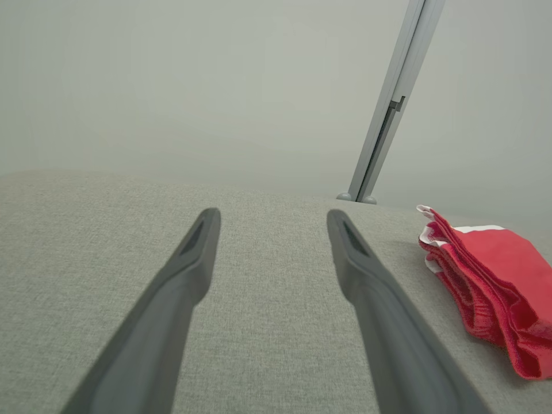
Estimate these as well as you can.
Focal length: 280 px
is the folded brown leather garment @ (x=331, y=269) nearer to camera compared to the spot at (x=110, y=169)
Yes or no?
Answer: Can't see any folded brown leather garment.
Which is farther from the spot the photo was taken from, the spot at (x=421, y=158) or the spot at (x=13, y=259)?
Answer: The spot at (x=421, y=158).
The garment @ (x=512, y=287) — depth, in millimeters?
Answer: 221 mm.
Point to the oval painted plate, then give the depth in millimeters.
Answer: Not in the image.
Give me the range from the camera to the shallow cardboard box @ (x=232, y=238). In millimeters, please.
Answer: Not in frame.
